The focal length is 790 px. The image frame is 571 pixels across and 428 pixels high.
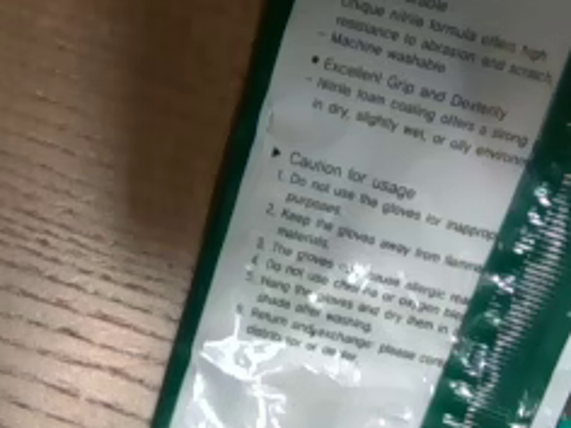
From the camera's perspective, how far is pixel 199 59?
0.520ft

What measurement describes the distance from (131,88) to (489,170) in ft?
0.234

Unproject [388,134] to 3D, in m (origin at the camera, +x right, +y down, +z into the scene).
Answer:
(0.018, -0.015, 0.150)

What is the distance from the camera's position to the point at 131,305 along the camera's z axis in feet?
0.547

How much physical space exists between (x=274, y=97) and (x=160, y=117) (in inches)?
1.00

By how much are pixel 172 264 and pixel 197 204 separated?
0.014 meters

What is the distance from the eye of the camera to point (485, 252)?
6.06 inches

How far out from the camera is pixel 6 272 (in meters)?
0.165

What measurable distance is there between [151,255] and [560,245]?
0.080 m

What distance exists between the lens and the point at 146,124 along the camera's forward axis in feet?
0.526

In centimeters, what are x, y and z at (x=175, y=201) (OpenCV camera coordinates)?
(-2.3, -0.2, 16.3)

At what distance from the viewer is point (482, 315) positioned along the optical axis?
0.156m

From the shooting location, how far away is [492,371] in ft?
0.519

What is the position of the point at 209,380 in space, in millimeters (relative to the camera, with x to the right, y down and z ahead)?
(-16, 34, 160)

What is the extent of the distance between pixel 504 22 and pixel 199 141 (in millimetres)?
61

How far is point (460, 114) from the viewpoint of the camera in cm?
14.9

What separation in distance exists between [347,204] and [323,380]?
36mm

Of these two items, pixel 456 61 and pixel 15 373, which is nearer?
pixel 456 61

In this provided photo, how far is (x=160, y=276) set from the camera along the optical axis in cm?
16.6
